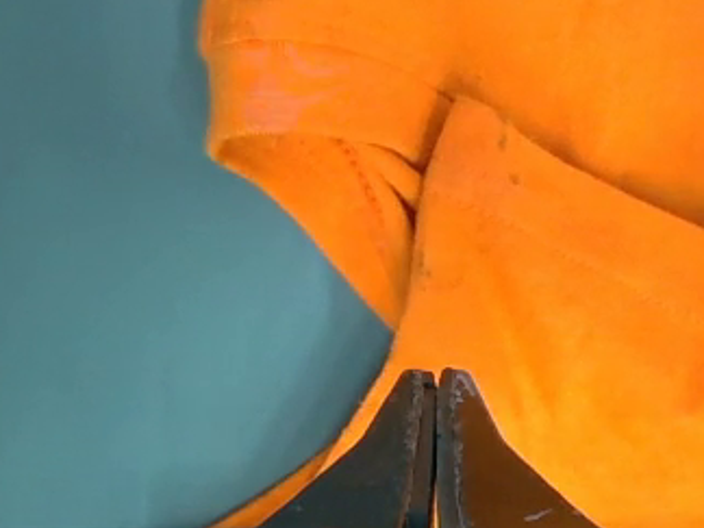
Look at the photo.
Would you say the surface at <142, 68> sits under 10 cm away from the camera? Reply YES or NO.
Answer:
NO
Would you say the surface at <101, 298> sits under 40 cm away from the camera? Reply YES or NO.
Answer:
YES
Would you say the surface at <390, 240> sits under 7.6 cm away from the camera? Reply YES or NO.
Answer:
NO
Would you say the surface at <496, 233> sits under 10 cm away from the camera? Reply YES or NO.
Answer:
NO
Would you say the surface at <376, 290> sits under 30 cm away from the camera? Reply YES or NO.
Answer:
YES
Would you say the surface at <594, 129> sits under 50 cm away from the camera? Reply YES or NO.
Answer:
YES
